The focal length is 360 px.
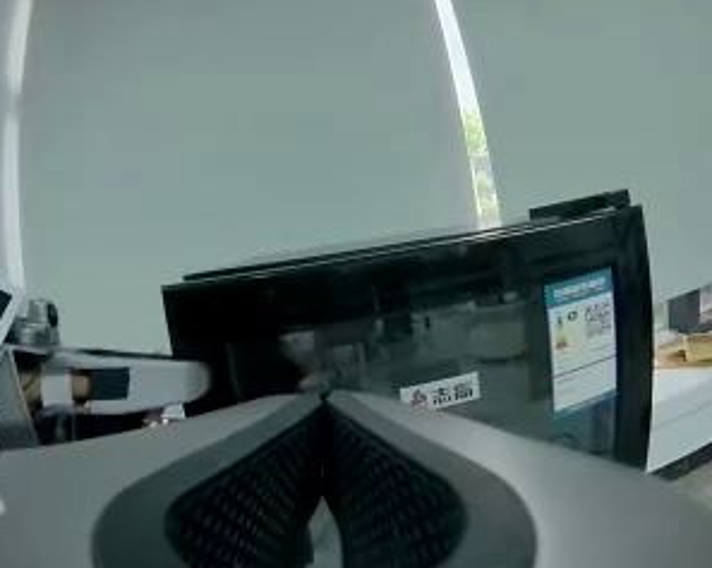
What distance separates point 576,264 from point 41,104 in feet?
6.17

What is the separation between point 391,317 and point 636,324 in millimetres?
229

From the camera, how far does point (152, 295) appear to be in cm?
120.0

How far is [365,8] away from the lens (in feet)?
3.45

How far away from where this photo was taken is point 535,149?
112.7 centimetres

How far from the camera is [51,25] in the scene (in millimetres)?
1053

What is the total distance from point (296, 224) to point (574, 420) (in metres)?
1.00

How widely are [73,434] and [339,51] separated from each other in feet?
4.14

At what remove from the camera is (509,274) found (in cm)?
27.2

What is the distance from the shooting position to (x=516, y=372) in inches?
11.34

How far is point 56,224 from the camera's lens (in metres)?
1.17

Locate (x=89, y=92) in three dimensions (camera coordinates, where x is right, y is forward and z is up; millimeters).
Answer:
(-1064, 1096, 733)

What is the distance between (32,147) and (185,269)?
3.062 feet

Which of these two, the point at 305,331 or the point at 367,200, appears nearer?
the point at 305,331

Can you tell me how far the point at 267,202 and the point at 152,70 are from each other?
700 mm

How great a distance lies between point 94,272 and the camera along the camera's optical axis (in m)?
1.19

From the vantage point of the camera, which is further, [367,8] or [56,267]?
[56,267]

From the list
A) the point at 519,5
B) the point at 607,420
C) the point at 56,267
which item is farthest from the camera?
the point at 56,267

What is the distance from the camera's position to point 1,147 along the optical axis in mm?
1072

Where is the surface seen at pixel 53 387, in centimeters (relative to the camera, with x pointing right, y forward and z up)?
(-17.8, 17.8, -6.9)

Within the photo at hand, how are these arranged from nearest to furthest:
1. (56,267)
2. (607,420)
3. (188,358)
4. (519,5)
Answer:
(188,358) < (607,420) < (519,5) < (56,267)

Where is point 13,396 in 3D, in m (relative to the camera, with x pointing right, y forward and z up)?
(-0.200, 0.164, -0.077)

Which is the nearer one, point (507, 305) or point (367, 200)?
point (507, 305)
